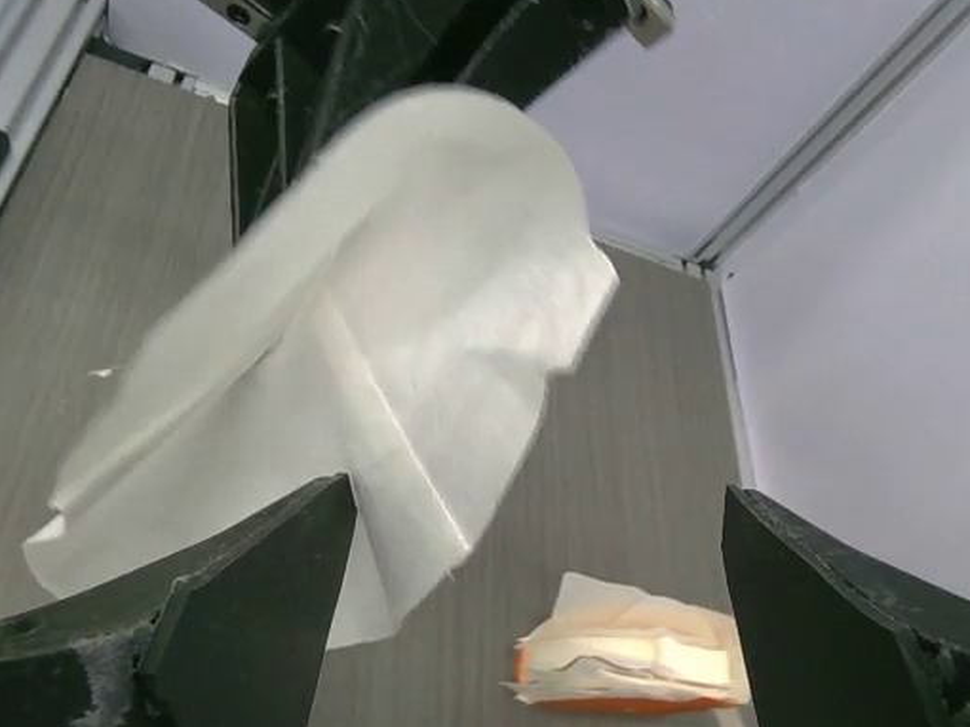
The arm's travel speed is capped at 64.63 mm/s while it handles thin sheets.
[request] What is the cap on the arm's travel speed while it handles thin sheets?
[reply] 64.63 mm/s
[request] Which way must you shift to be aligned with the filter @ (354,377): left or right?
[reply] Left, I think.
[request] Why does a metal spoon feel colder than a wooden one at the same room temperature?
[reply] Metal conducts heat away from your skin faster than wood does.
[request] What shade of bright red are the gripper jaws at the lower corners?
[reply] They aren't red; they're dark, nearly black.
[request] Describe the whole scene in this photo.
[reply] A thin, creased white sheet that looks like a coffee filter hangs in front of a dark mechanical part, above a grey surface with a wood-like grain. Dark gripper jaws show at the lower left and right, with a small pile of cream papery sheets with orange edging between them. Pale walls with metal framing stand behind.
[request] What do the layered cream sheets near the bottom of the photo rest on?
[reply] They rest on something orange, which shows along their lower edge.
